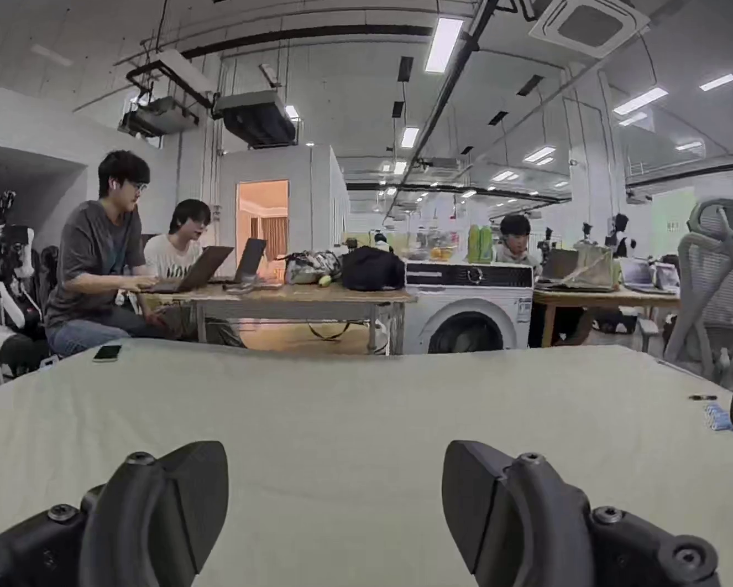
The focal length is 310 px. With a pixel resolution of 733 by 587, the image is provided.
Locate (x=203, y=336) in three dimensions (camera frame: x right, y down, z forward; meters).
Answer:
(-0.726, 0.190, 1.274)

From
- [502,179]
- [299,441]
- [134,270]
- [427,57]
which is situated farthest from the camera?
[502,179]

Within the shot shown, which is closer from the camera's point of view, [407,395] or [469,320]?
[407,395]

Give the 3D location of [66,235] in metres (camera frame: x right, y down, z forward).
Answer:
(-1.194, -0.250, 0.861)

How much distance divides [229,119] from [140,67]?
1795 millimetres

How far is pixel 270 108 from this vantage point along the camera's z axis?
4413 millimetres

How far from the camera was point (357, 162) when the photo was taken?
7653mm

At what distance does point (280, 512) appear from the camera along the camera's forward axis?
0.303 m

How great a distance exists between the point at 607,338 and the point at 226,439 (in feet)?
14.647

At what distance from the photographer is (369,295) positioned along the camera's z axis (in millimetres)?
1113

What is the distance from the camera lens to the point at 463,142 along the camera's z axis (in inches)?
302.35

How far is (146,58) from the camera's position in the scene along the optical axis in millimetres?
3201

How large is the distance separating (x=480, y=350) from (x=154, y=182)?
590.1 centimetres

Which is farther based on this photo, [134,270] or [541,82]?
[541,82]

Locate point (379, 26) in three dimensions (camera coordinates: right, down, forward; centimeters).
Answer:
(25.7, -320.2, 291.0)

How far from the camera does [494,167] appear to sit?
7818 millimetres

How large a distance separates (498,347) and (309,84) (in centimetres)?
702.0

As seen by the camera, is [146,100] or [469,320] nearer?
[469,320]

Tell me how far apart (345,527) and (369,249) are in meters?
1.050

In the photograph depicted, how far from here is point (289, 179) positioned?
5864 millimetres

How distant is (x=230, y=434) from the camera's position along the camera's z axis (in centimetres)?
45.4

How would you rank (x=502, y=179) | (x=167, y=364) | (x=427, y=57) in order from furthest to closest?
(x=502, y=179) → (x=427, y=57) → (x=167, y=364)

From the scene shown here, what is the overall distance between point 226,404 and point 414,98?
8.027m
